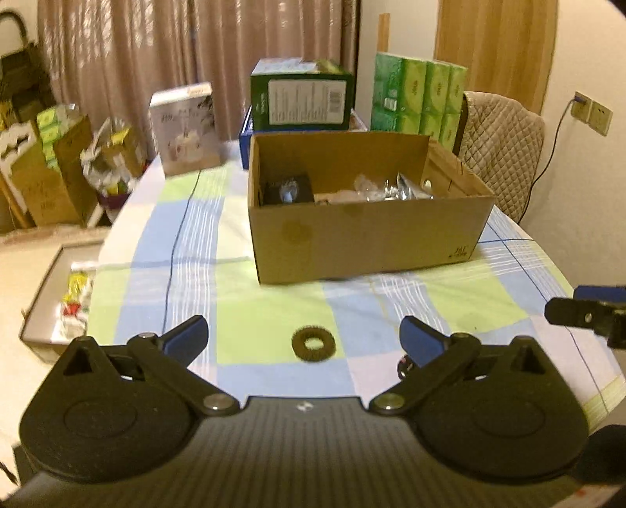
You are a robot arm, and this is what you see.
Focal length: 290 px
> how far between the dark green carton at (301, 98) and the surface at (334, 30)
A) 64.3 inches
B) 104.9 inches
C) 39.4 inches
C
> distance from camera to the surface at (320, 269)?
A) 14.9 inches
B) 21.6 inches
A
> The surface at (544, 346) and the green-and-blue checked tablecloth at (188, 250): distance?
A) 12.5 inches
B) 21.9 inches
B
